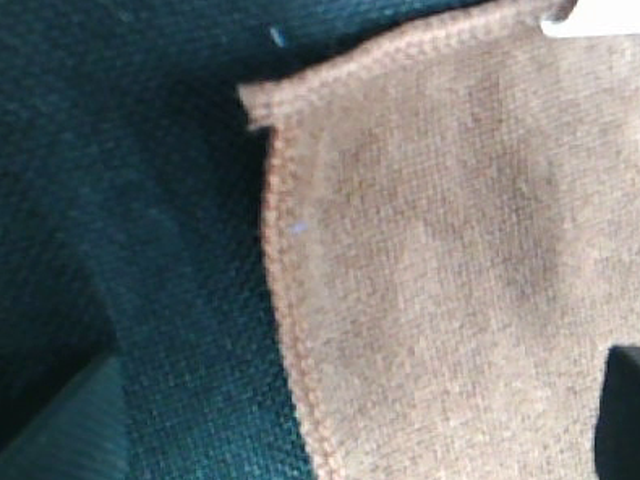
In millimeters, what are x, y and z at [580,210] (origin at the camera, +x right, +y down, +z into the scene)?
(43, -5, 129)

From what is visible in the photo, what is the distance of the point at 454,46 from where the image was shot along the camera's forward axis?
4.57 inches

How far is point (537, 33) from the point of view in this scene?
4.69 inches

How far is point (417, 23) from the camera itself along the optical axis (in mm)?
113

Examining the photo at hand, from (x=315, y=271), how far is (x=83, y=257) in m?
0.033

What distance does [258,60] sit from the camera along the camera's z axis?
109 millimetres

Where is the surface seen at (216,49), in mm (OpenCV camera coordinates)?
(-14, -26, 107)

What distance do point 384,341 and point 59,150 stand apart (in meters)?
0.056

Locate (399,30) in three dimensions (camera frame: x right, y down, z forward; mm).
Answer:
(11, -30, 113)

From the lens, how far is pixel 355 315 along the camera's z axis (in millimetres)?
124

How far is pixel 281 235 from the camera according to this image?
4.57 inches

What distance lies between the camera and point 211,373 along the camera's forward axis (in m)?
0.120

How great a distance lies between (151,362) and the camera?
117mm

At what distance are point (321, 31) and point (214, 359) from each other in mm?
50

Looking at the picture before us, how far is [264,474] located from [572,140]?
0.071 meters

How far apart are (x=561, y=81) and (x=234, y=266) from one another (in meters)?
0.058

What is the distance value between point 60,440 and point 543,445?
80 mm

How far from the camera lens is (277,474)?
0.128m
